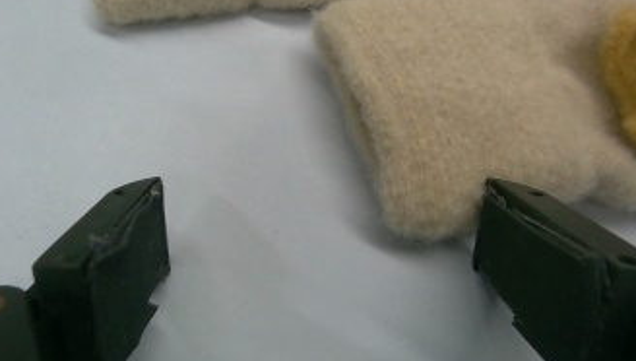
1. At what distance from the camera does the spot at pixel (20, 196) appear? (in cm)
10.7
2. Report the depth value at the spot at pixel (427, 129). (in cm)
9.8
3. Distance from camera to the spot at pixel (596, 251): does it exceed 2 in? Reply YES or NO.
YES.
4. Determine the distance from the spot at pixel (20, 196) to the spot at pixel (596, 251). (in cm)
12.8
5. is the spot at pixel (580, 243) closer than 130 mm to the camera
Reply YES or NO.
YES.
